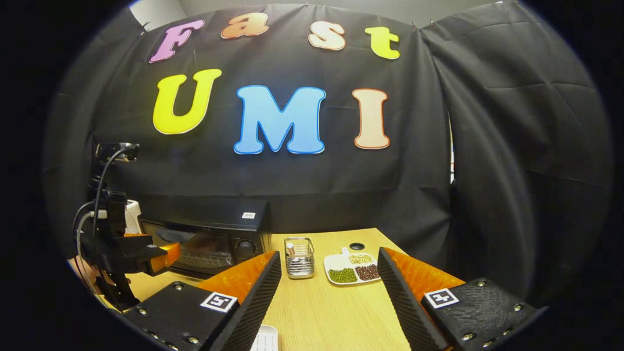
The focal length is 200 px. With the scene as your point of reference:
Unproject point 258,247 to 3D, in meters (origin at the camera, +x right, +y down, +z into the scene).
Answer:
(-0.116, 0.174, 0.377)

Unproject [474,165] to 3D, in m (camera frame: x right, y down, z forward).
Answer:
(0.678, -0.044, 0.599)

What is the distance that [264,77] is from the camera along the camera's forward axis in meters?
0.674

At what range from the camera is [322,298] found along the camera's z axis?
0.353 m

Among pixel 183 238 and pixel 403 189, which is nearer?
pixel 183 238

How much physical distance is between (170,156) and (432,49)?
57.24 inches

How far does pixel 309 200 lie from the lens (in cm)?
75.4

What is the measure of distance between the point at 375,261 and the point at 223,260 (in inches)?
15.87

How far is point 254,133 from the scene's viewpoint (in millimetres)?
699

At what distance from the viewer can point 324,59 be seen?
2.308 feet

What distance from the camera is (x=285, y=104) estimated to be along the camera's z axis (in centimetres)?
70.2

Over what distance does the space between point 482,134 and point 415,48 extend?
0.676 metres

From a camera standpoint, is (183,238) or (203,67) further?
(203,67)

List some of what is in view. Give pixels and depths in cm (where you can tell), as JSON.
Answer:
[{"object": "oven", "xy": [210, 234], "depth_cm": 35.2}, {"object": "wire basket", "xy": [299, 257]}]

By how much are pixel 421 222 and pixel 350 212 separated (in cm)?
35.3

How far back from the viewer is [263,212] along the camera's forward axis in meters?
0.484

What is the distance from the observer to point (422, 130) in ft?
2.495
